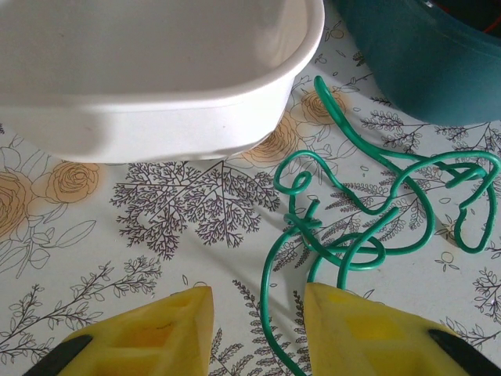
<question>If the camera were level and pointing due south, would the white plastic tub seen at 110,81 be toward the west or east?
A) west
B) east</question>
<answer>B) east</answer>
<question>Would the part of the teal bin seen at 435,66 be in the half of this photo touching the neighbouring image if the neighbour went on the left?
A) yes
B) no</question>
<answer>B) no</answer>
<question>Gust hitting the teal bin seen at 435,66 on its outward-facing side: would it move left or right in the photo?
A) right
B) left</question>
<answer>B) left</answer>
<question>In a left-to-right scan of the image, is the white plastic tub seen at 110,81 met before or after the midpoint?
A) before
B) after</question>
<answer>A) before</answer>
